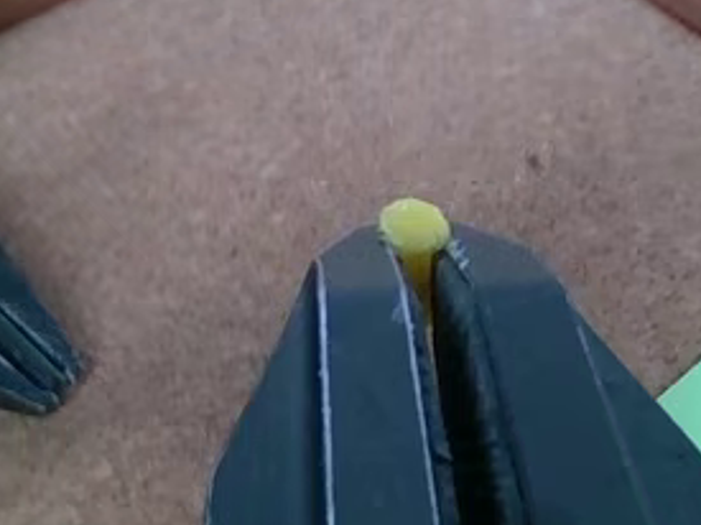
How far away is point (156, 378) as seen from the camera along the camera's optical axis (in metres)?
0.191

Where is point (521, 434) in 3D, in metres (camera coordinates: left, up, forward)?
(-0.011, -0.011, 0.067)

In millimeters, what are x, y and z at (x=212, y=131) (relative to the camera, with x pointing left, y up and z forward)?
(32, 30, 229)

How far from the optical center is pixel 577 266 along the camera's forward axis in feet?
0.667

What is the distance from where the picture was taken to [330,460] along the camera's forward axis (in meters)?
0.066

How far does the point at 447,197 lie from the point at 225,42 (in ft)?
0.240

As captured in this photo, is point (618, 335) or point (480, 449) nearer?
point (480, 449)

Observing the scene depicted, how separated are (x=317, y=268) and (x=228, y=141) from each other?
14.5cm

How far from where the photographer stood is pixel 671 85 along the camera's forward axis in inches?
9.11

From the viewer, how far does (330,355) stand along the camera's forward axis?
74 mm

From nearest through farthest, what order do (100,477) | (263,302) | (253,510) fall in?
(253,510), (100,477), (263,302)

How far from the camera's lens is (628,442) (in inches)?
2.66

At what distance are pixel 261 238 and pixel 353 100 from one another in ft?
0.144

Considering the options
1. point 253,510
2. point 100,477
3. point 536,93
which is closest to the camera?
point 253,510

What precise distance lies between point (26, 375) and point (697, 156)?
14.6 cm

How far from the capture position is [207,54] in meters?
0.244

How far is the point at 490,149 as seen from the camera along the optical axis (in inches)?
8.75

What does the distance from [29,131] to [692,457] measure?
7.68 inches

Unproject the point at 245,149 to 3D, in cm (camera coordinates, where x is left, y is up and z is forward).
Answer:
(2.4, 2.6, 22.5)

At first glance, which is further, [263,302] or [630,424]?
[263,302]

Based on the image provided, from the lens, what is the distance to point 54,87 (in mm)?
239

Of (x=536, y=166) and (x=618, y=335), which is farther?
(x=536, y=166)

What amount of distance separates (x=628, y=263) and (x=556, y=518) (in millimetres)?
149
